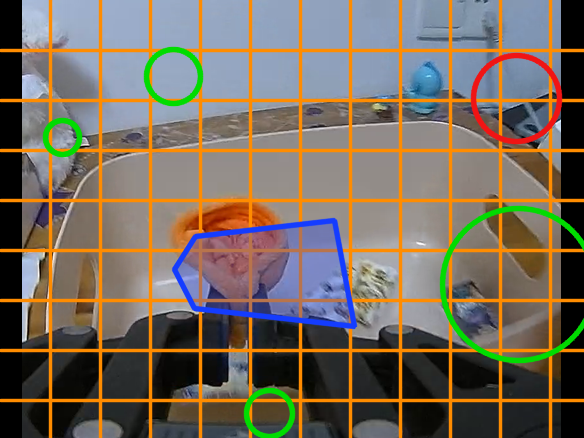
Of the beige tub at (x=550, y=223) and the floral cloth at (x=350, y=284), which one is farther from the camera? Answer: It's the floral cloth.
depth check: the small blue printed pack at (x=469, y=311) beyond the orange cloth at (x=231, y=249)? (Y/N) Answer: Y
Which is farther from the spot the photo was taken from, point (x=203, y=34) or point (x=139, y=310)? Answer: Point (x=203, y=34) is more distant.
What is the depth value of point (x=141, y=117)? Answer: It's roughly 0.605 m from the lens.
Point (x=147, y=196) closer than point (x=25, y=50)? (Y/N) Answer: Y
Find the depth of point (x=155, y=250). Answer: Maybe 0.360 m.
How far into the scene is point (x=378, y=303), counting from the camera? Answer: The depth is 0.350 m.
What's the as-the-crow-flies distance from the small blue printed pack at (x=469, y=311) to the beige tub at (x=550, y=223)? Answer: It comes to 0.089 m.
